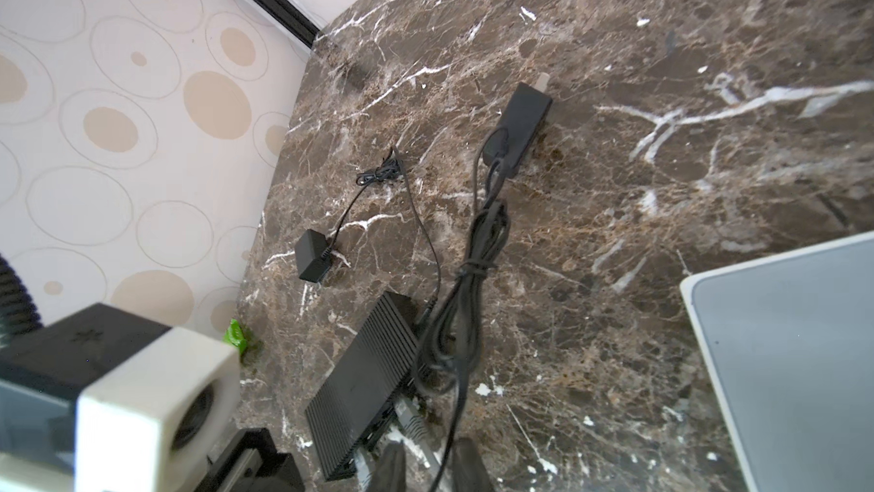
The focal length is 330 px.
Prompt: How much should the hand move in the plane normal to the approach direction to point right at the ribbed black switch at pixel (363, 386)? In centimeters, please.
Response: 5.2 centimetres left, then 10.9 centimetres down

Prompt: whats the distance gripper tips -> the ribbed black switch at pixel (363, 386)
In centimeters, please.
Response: 18.1 centimetres

